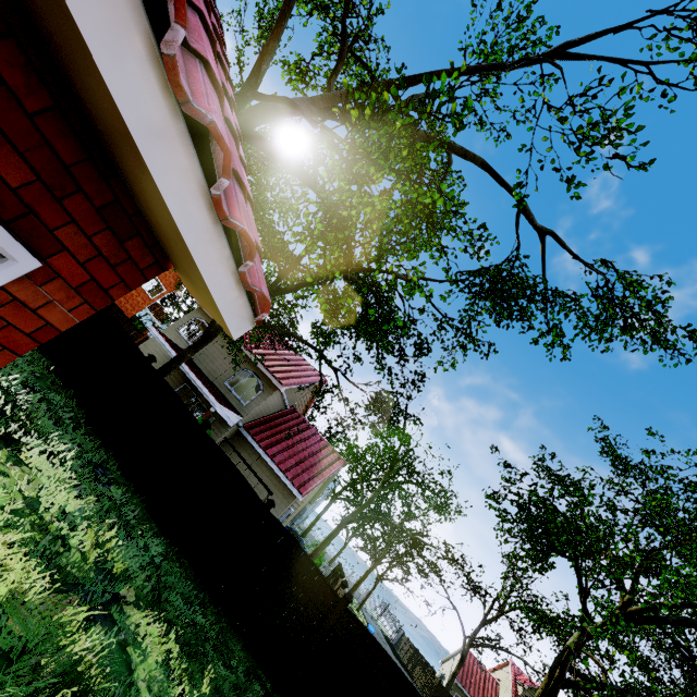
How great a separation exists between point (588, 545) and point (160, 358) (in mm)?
21465

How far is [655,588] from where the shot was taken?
7.21 m

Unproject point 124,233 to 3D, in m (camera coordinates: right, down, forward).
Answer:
(-1.38, -0.71, 2.15)

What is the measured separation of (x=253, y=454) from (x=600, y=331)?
20.1m

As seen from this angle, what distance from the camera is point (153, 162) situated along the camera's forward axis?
1.41 meters

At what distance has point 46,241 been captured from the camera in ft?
6.15

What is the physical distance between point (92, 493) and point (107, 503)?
1.94ft

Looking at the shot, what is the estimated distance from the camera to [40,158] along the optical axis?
5.38 ft

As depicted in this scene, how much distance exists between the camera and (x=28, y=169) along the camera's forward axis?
163cm

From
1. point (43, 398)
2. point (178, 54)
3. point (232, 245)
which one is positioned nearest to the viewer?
point (178, 54)

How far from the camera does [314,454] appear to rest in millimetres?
21281

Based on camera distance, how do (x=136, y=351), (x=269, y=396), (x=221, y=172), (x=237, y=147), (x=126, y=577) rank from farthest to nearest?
(x=269, y=396) → (x=136, y=351) → (x=126, y=577) → (x=237, y=147) → (x=221, y=172)

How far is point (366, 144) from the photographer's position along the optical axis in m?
9.92

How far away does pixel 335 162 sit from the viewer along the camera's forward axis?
9016mm

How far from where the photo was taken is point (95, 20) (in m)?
1.04

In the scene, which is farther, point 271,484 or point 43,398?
point 271,484

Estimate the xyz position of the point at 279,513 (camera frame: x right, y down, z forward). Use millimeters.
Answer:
(-3590, 8566, 18094)

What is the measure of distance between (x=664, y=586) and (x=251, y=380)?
21.3 metres

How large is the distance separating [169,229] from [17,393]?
27.8 feet

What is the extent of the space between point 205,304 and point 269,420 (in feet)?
65.1

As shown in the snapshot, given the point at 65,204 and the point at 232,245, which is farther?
the point at 232,245

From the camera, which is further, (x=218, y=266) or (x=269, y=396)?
(x=269, y=396)

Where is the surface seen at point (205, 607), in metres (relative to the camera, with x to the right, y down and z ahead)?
(-3.18, 5.75, 7.75)
